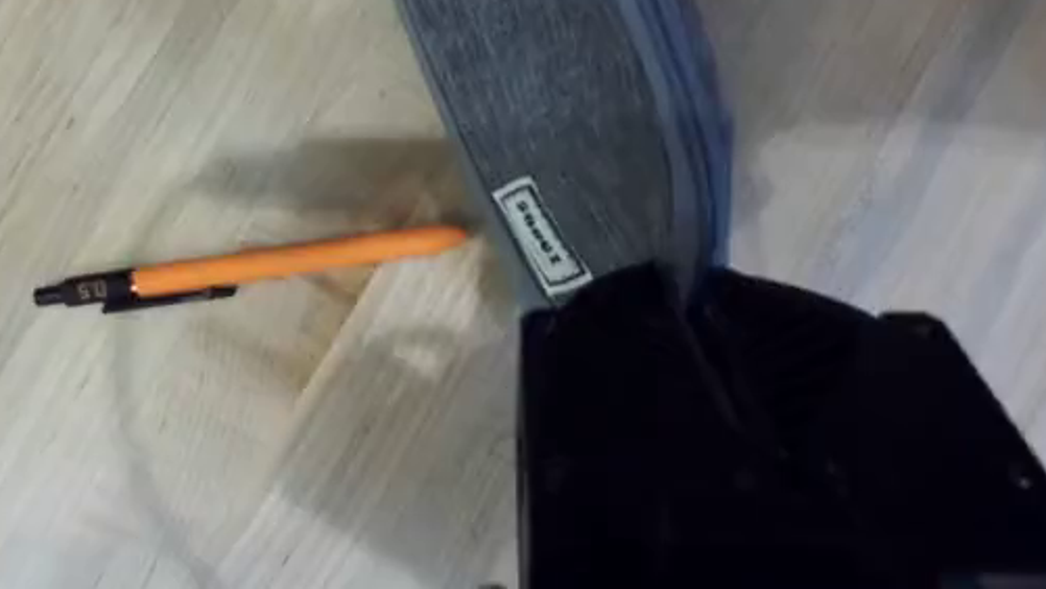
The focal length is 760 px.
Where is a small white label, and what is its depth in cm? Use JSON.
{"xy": [560, 272], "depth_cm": 22.4}
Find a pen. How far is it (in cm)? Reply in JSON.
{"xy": [203, 278], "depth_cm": 25.8}
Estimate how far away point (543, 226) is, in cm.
22.4
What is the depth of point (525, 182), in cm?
22.4
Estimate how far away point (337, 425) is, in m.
0.27
